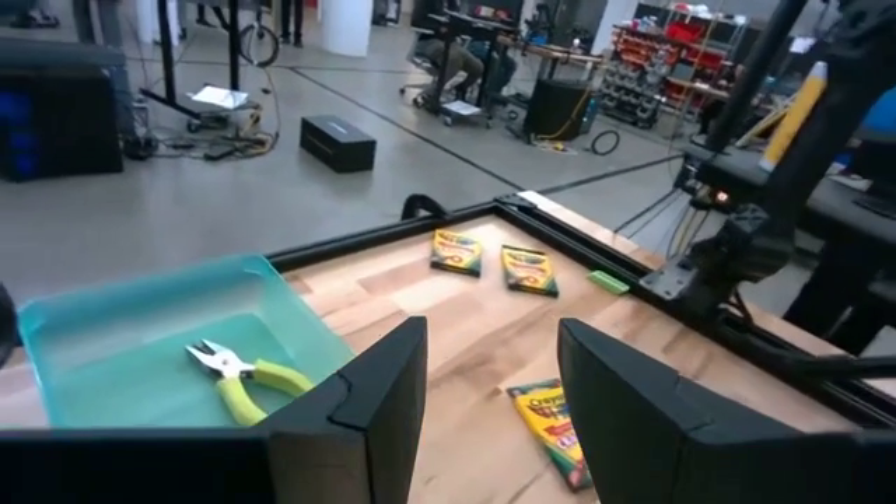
Depth to the teal tray at [107, 335], please.
That's 39.3 centimetres.
how do i move the hand so it points straight at the teal tray at [107, 335], left/right and up/down
Jog 31.4 centimetres left and 14.4 centimetres down.
